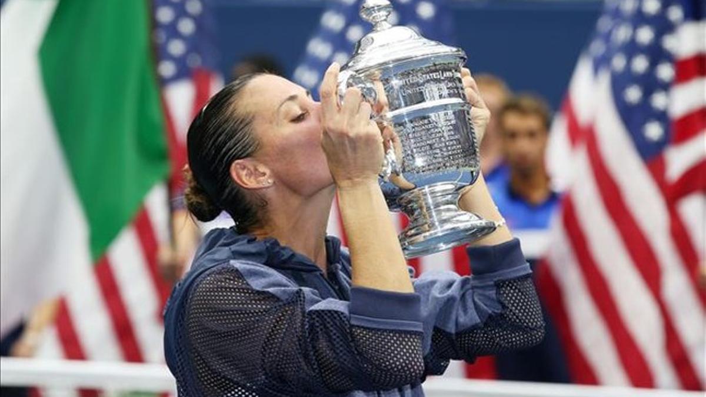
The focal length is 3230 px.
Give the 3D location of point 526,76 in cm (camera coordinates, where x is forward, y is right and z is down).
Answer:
(1834, 99, -70)

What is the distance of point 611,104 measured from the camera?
11.6 metres

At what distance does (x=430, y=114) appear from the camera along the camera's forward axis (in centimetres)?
557

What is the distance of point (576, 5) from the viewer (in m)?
18.2

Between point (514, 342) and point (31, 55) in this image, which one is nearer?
point (514, 342)

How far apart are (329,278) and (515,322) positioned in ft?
1.28

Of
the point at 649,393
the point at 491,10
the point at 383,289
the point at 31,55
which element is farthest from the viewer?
the point at 491,10

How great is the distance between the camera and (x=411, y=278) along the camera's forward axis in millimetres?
5649

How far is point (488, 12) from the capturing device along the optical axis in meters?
18.0

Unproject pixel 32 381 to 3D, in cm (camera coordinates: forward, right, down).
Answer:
(843, -84, 48)

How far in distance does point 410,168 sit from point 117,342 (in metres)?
6.09

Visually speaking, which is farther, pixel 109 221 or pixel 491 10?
pixel 491 10

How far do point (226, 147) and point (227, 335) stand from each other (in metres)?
0.42

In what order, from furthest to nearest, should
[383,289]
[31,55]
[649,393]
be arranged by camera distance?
[31,55], [649,393], [383,289]

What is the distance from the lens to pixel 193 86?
12.3 metres

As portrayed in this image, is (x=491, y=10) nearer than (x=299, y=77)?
No

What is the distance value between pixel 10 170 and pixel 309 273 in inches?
178

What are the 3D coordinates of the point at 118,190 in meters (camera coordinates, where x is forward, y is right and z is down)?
(11.04, -0.80, -0.03)

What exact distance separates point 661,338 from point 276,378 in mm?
5950

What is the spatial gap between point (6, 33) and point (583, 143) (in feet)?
8.77

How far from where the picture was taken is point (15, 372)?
27.7 ft

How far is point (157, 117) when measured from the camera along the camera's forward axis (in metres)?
11.3

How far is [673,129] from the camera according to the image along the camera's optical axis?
1118 centimetres
